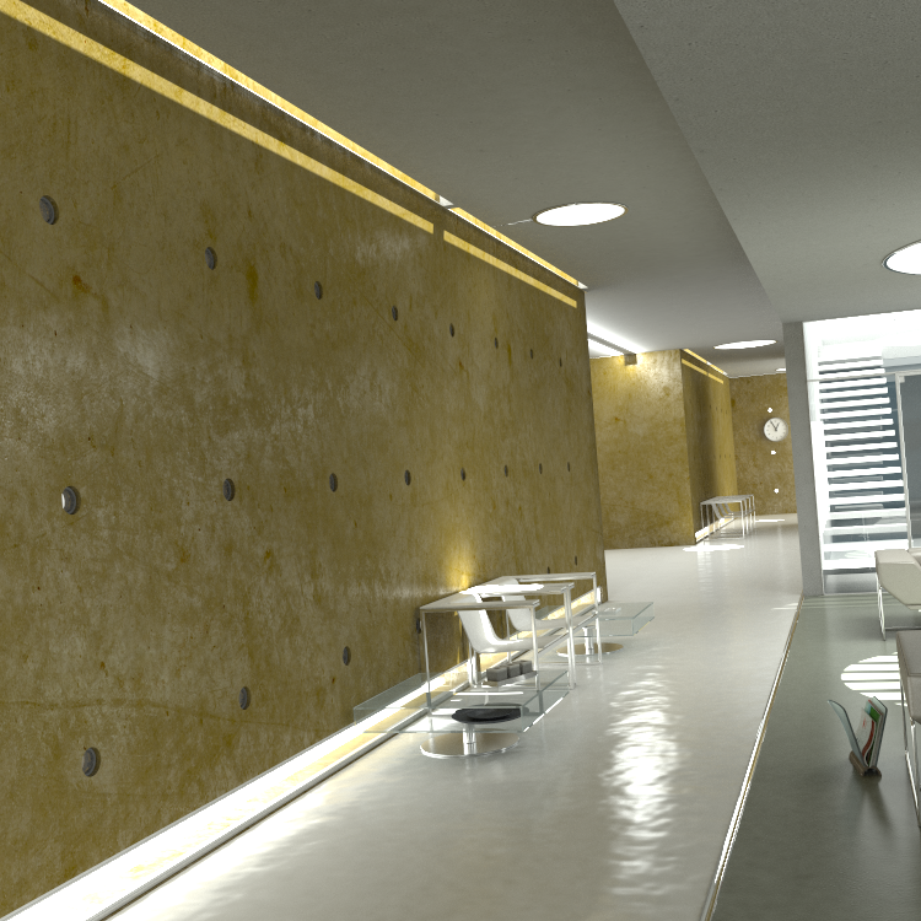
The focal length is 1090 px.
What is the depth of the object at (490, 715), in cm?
560.1
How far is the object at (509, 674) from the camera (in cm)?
593.9
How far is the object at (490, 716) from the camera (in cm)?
560.1
